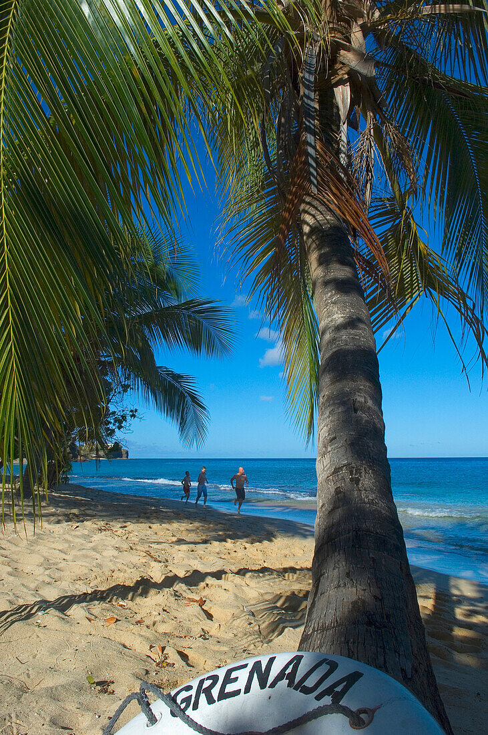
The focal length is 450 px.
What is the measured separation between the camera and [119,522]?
7.38 meters

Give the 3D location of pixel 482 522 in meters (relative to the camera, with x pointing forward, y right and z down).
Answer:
(15.31, 8.05, 5.24)

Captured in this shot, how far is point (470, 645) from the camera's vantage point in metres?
3.52

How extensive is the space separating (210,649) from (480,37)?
16.4ft

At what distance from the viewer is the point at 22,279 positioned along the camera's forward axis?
1637 millimetres

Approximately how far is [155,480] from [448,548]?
34637 mm

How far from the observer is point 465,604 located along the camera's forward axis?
520 centimetres

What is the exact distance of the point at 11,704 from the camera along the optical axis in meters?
2.09

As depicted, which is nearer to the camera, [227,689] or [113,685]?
[227,689]

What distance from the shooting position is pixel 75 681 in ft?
7.71

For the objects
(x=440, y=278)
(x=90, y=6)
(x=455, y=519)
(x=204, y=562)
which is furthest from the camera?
(x=455, y=519)

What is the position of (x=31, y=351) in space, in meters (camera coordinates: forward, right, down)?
(1.67, -0.78, -0.06)

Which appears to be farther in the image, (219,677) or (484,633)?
(484,633)

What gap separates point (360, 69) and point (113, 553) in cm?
497

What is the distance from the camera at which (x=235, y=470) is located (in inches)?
2263

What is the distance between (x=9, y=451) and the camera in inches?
64.2

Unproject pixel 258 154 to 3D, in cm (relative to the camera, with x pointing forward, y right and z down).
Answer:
(430, 14, -202)

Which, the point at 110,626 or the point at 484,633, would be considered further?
the point at 484,633

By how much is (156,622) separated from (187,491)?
11.3m

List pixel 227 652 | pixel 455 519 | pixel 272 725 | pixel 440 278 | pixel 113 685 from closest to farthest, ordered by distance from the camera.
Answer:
pixel 272 725 → pixel 113 685 → pixel 227 652 → pixel 440 278 → pixel 455 519

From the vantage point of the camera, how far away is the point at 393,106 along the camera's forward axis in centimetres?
417

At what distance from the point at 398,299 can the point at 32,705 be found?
3.69 meters

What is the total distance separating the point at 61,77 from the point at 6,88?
194 millimetres
